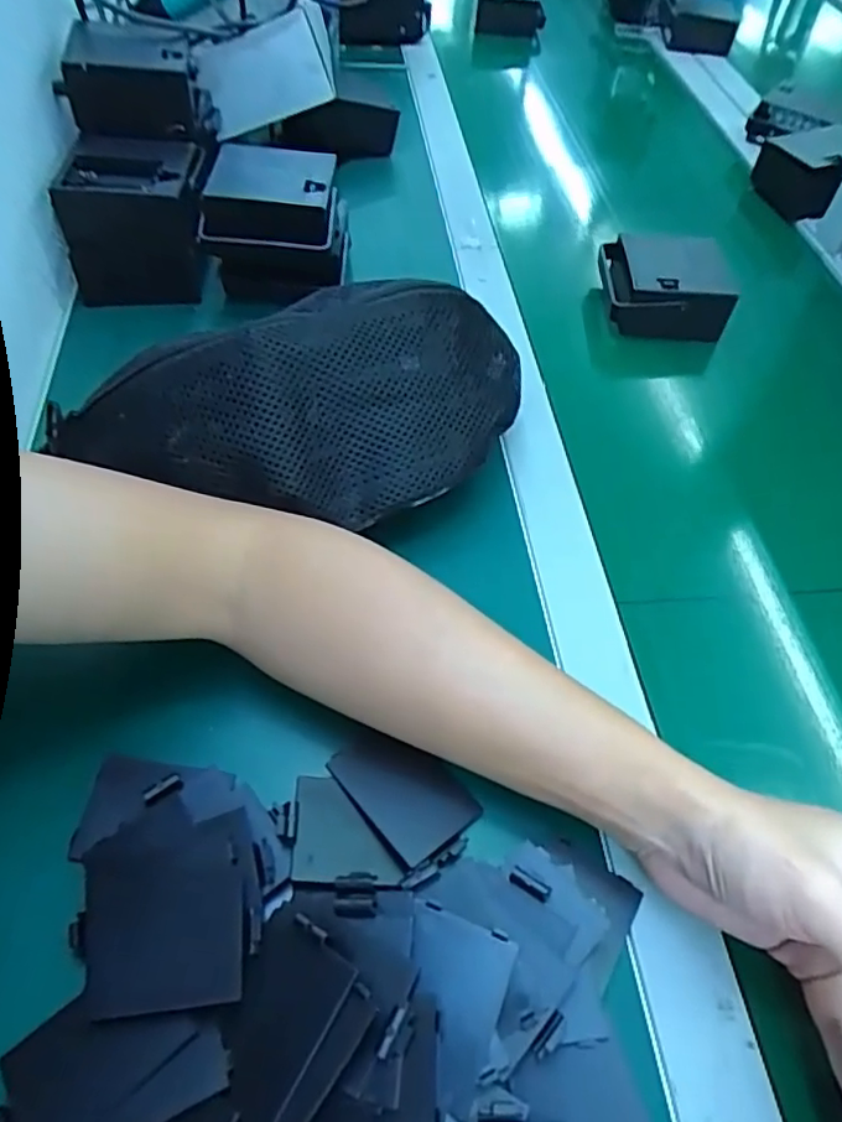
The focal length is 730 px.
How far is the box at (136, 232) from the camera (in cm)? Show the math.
Edge pixels: (126, 139), (126, 305)
Actual size ~ 12.2 cm
Size in pixels = 305 - 139 = 166 px
Depth = focal length * actual size / size in pixels = 730 * 12.2 / 166 = 53.7 cm
